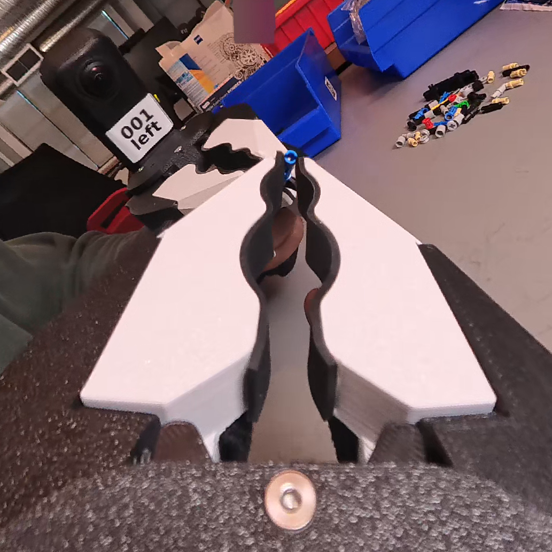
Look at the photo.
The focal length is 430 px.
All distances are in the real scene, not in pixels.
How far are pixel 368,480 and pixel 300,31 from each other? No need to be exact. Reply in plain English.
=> Measured point to point, pixel 368,480 and pixel 300,31 are 866mm apart.
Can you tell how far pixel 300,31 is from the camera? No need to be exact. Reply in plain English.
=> The distance between the camera and pixel 300,31 comes out to 763mm.
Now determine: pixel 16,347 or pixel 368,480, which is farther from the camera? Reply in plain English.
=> Comparing pixel 368,480 and pixel 16,347, the more distant object is pixel 16,347.
